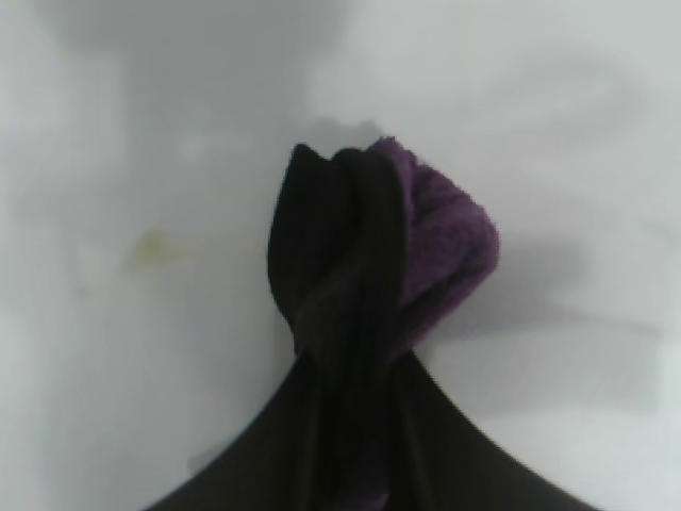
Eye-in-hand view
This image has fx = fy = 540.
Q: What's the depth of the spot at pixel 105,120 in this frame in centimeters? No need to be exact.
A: 16
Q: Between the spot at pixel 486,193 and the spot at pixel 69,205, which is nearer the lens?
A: spot at pixel 486,193
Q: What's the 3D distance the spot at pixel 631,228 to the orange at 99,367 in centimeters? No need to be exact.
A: not found
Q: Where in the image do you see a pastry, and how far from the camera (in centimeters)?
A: not visible
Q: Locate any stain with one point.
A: 154,248
